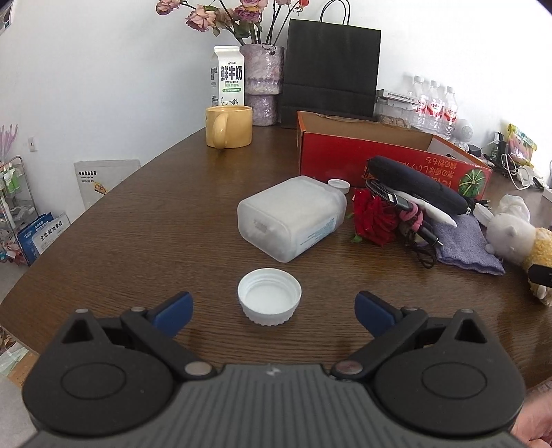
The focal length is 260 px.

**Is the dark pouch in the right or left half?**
Right.

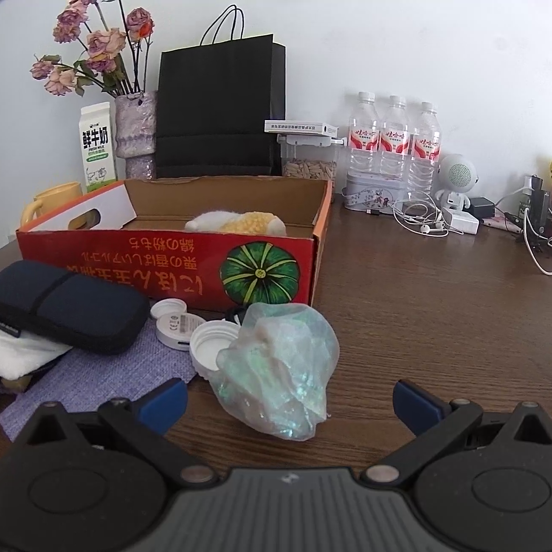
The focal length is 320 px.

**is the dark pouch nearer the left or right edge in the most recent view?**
Left.

